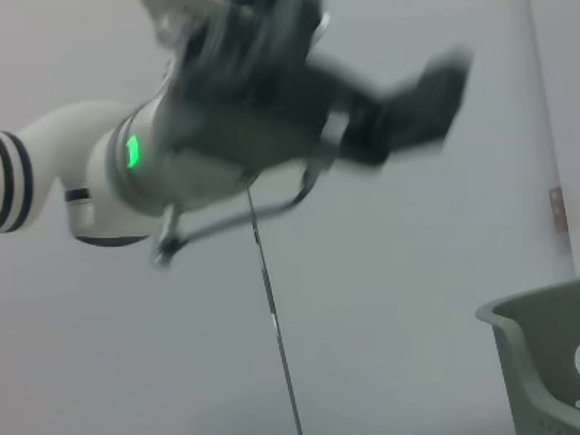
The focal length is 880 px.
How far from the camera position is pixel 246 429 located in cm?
87.2

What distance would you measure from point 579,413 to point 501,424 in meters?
0.503

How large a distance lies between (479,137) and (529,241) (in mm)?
115

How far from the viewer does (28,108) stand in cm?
83.5

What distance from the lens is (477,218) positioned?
2.864 feet

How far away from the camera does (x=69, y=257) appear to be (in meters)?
0.847

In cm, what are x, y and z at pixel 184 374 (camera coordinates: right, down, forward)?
(-10.3, 15.4, 86.3)

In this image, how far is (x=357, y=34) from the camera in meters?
0.853

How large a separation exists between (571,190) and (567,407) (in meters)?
0.469

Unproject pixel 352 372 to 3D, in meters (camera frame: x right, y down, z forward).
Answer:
(0.063, 0.156, 0.876)

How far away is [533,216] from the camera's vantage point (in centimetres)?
87.5

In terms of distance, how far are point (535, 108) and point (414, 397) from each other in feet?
1.017

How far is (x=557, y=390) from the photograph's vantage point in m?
0.539

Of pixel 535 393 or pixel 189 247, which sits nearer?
pixel 535 393

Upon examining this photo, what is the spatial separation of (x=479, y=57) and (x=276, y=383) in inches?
14.74

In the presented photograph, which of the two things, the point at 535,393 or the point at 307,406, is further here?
the point at 307,406

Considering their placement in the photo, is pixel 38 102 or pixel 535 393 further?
pixel 38 102

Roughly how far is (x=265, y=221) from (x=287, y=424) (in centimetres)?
20.5

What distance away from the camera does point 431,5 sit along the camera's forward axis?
33.69 inches

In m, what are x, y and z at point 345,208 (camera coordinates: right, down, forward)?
(0.054, -0.009, 0.864)

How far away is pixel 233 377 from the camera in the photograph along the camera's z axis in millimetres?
867
